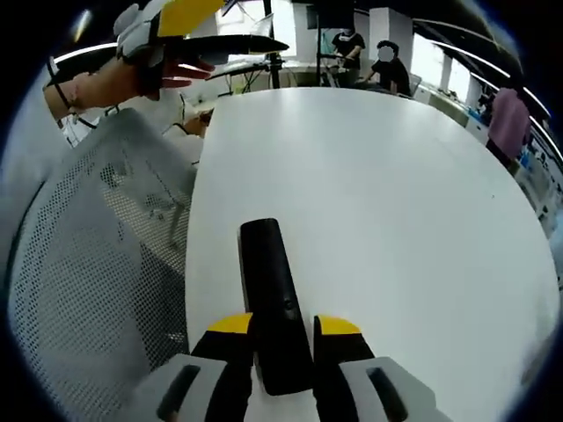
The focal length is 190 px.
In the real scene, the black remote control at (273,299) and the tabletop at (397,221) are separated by 16.3 centimetres, point to point.
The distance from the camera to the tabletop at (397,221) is 18.8 centimetres.
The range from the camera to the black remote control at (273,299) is 13.4 centimetres.
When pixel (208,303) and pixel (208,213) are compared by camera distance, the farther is pixel (208,213).
